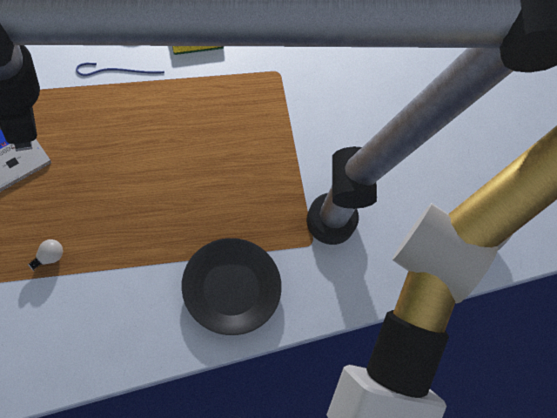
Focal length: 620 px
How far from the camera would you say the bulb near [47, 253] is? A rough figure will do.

about 95 cm

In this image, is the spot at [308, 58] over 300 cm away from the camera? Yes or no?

no

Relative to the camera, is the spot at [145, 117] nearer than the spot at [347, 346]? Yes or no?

yes

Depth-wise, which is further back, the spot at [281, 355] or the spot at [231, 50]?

the spot at [281, 355]

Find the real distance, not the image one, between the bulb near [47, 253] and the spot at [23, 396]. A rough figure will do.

about 21 cm

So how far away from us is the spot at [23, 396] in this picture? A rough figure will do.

about 90 cm

